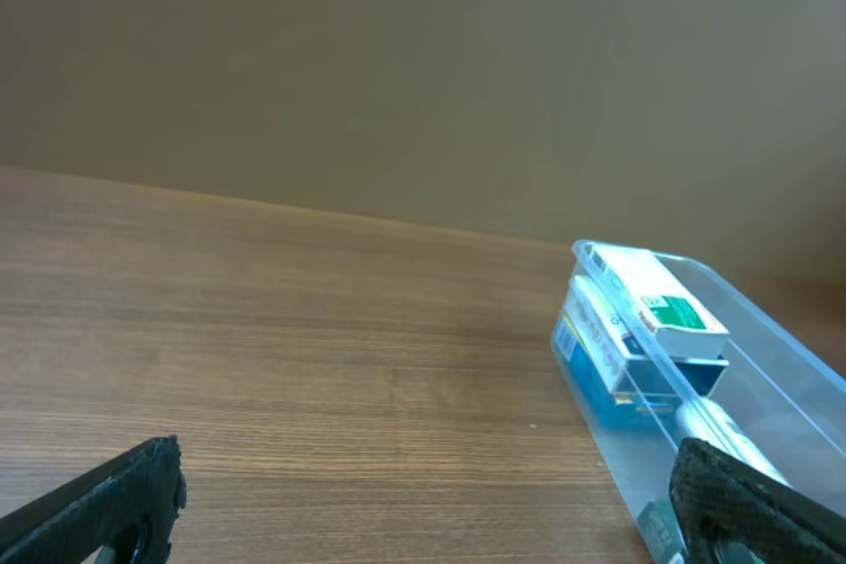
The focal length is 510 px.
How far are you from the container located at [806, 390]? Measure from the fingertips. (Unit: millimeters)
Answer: approximately 349 millimeters
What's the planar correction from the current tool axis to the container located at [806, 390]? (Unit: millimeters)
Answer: 250 millimeters right, 139 millimeters down
